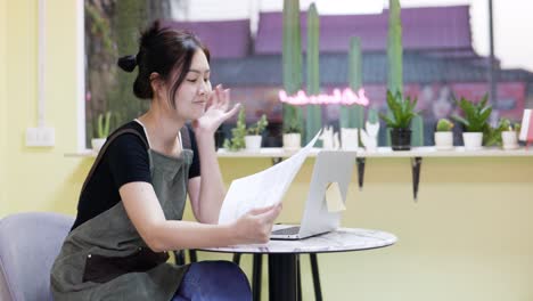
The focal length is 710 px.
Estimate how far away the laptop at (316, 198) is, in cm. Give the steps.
Edges: (350, 151), (298, 239)
Physical size ≈ 28.6 cm
Apparent size = √((350 − 298)² + (239 − 151)²) = 102 px
Depth = focal length × physical size / apparent size = 710 × 28.6 / 102 = 199.1 cm
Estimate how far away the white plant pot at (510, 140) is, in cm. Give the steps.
Edges: (509, 130), (509, 149)
Physical size ≈ 8.0 cm
Apparent size = 149 − 130 = 19 px
Depth = focal length × physical size / apparent size = 710 × 8.0 / 19 = 298.9 cm
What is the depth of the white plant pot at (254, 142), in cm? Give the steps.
Edges: (244, 142), (261, 142)
Physical size ≈ 7.6 cm
Apparent size = 261 − 244 = 17 px
Depth = focal length × physical size / apparent size = 710 × 7.6 / 17 = 317.4 cm
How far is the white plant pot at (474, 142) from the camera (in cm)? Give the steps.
Edges: (462, 138), (482, 138)
Physical size ≈ 8.6 cm
Apparent size = 482 − 462 = 20 px
Depth = focal length × physical size / apparent size = 710 × 8.6 / 20 = 305.3 cm
